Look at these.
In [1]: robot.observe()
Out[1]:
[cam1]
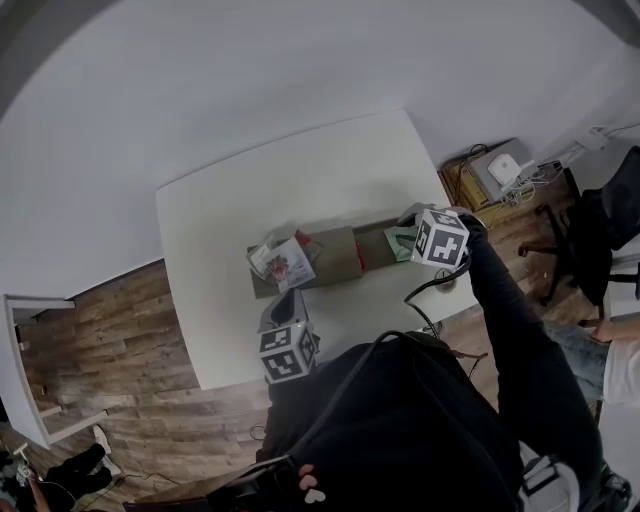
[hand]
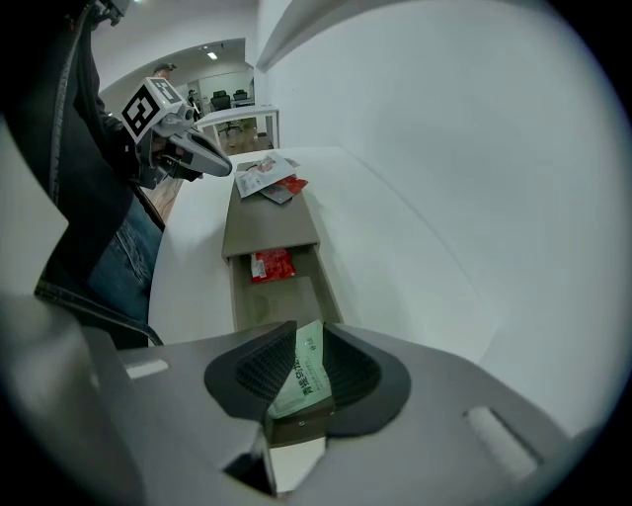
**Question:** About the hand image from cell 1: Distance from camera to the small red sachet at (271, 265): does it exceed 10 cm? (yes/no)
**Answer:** yes

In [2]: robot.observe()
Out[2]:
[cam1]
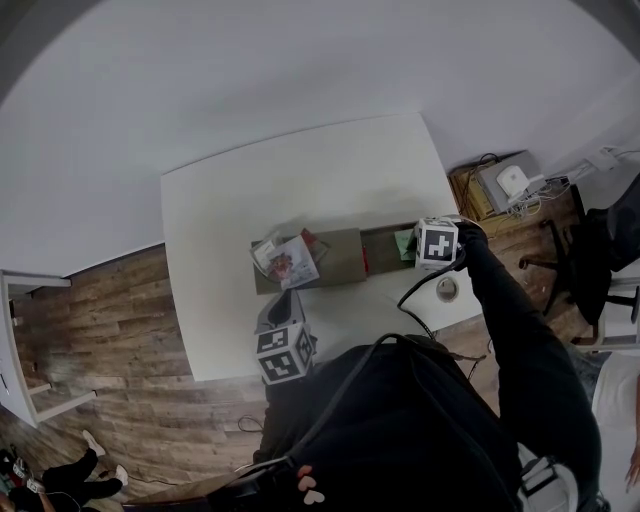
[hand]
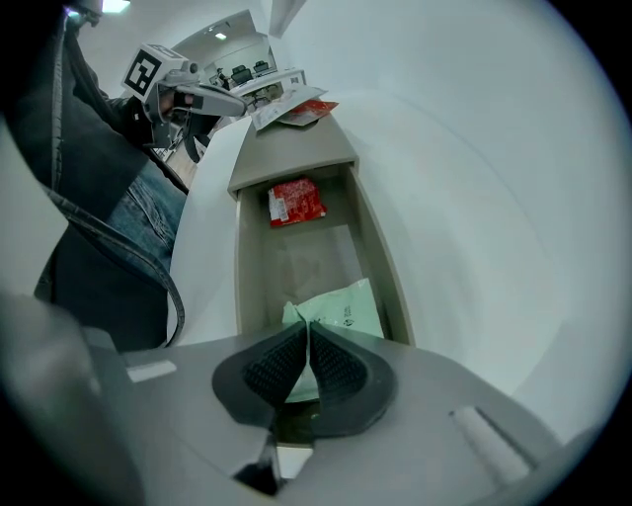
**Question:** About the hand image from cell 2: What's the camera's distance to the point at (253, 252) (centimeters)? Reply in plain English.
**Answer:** Close to 13.3 cm.

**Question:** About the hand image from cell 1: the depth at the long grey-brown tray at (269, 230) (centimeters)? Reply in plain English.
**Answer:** Maybe 17.9 cm.

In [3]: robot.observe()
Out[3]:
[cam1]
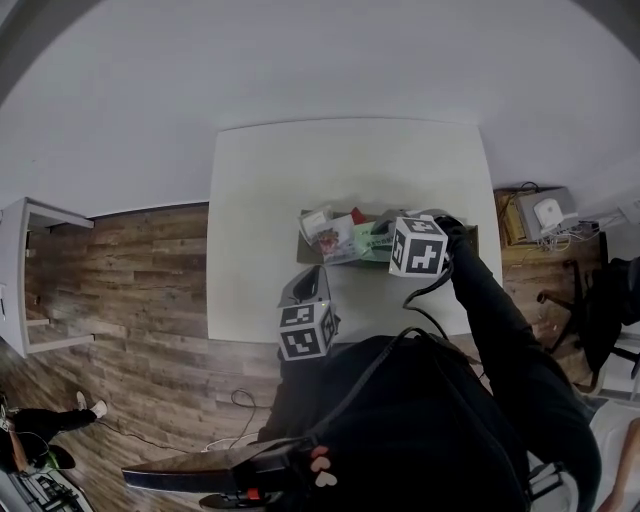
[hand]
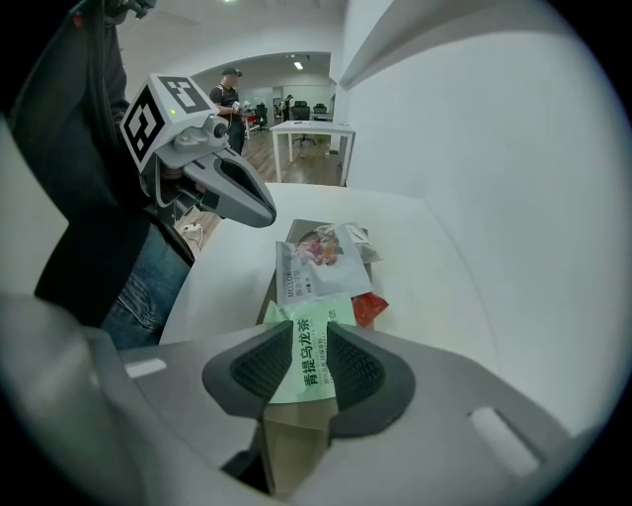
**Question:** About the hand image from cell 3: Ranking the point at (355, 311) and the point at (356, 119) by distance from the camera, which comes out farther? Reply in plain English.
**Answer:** It would be the point at (356, 119).

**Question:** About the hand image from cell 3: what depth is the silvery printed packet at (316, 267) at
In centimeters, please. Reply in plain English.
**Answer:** That's 15.8 cm.

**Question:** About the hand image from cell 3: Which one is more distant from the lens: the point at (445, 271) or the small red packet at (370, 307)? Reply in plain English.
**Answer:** The point at (445, 271) is the more distant one.

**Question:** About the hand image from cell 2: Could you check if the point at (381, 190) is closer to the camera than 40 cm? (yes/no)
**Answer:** yes

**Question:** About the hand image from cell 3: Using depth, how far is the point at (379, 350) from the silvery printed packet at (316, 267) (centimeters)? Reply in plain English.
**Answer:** That's roughly 10.4 cm.

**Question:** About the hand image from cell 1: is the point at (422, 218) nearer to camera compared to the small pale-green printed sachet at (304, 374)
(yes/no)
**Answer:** no

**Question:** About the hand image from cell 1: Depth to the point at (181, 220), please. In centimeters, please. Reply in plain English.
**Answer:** That's 26.5 cm.

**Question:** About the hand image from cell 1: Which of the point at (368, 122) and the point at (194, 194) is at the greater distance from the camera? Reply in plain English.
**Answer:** I'd go with the point at (368, 122).

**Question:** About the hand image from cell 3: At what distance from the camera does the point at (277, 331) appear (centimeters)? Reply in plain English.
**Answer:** Somewhere near 9.0 cm.

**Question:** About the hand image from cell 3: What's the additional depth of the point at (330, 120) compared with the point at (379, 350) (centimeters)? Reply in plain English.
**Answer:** The point at (330, 120) is farther by 302.4 cm.

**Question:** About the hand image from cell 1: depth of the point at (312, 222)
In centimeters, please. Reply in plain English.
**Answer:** 19.3 cm, roughly.

